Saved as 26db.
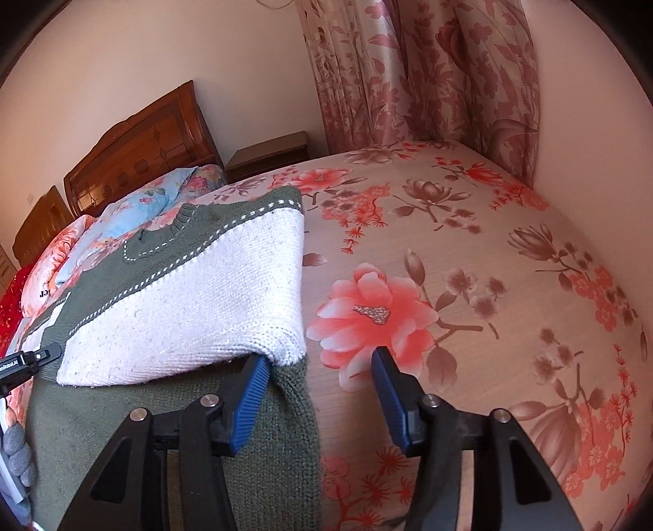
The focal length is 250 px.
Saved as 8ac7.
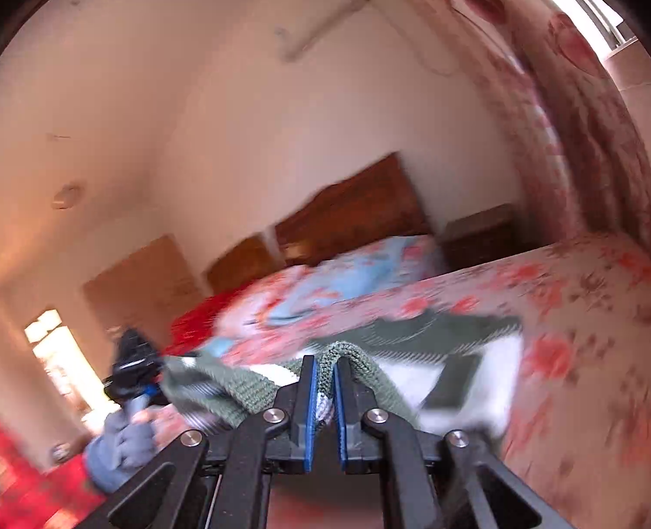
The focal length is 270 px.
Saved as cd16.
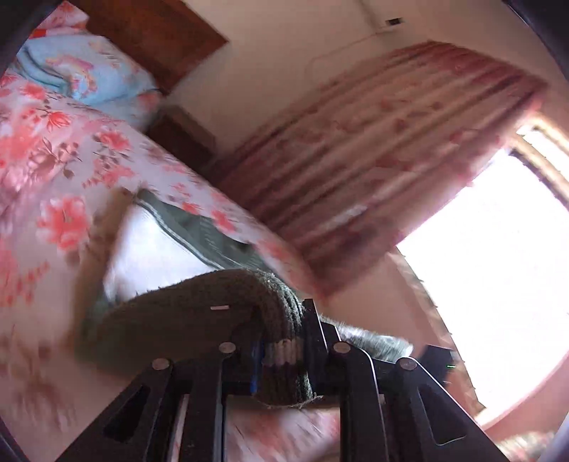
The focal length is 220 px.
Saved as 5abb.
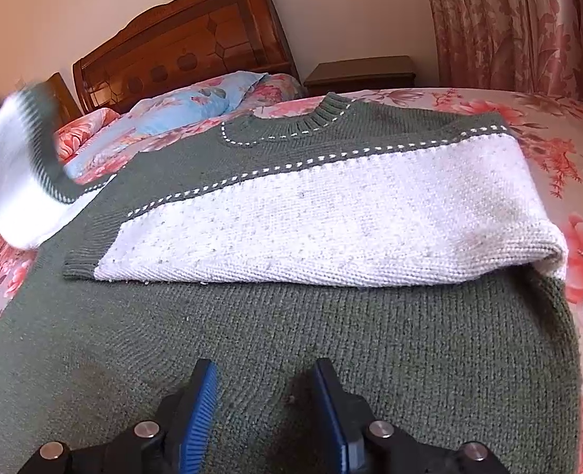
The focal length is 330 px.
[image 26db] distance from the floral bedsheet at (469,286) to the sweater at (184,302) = 196 millimeters.
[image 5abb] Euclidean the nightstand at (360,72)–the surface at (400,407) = 1438 millimeters.
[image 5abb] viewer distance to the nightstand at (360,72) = 1272 millimeters.
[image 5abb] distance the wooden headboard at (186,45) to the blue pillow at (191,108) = 799 millimeters.
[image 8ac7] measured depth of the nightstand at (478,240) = 1331 millimeters.
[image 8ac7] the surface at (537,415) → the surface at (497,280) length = 292 millimeters.
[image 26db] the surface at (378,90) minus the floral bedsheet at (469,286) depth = 136 millimeters.
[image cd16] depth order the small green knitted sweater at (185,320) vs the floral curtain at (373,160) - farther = The floral curtain.
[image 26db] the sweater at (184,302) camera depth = 158 millimeters.
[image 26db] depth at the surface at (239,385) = 86 millimeters.
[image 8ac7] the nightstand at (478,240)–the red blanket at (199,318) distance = 2586 millimeters.
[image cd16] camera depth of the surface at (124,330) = 113 millimeters.
